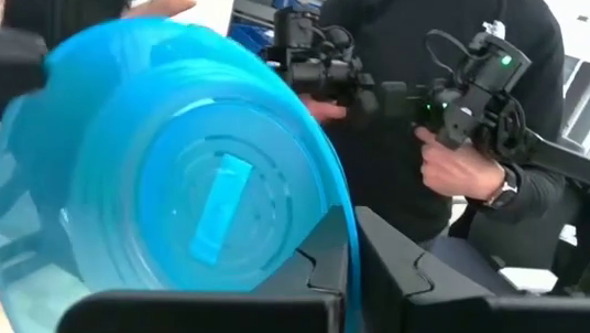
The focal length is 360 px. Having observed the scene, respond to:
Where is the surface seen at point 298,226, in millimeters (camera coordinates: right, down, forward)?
(2, 23, 140)

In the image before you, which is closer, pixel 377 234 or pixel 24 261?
pixel 377 234

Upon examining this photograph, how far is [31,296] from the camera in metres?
0.132

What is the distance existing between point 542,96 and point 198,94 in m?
0.862

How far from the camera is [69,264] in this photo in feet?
0.466

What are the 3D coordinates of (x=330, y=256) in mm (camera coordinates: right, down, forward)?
(7, 18, 72)

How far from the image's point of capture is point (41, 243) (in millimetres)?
138

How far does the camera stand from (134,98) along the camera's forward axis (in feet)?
0.442

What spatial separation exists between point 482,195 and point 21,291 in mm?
611

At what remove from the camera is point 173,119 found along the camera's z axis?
0.141 meters

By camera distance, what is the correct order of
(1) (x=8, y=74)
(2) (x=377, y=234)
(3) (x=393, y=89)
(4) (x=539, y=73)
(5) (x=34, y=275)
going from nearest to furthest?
(2) (x=377, y=234) < (1) (x=8, y=74) < (5) (x=34, y=275) < (3) (x=393, y=89) < (4) (x=539, y=73)

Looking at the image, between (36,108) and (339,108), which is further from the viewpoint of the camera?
(339,108)

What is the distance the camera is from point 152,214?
0.491 feet

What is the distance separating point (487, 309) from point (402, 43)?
2.665ft

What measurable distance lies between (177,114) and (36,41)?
0.168 ft

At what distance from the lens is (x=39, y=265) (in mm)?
136

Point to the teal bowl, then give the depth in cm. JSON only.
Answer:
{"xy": [178, 188], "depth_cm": 14.8}

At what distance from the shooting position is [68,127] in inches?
5.29
